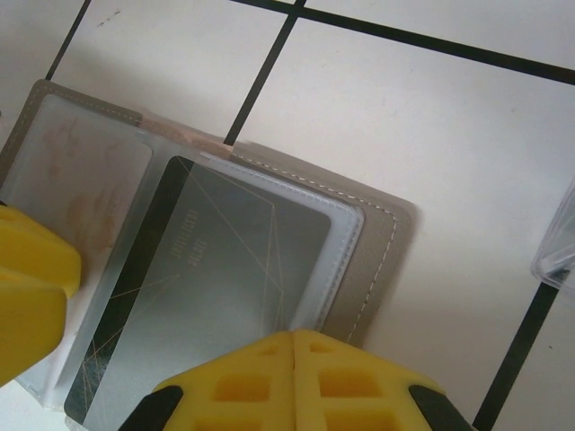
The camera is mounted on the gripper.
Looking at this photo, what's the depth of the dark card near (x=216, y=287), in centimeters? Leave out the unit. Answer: 10.1
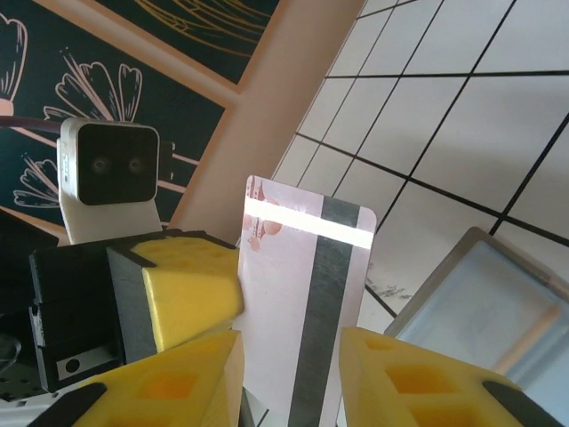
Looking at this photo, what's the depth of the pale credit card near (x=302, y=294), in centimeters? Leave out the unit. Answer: 11.5
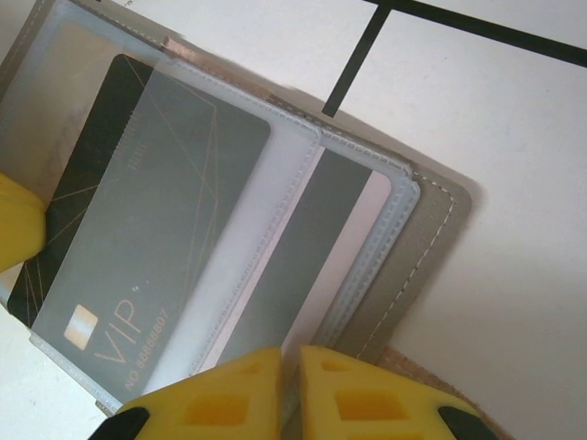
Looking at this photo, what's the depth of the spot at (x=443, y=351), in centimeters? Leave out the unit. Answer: 9.0
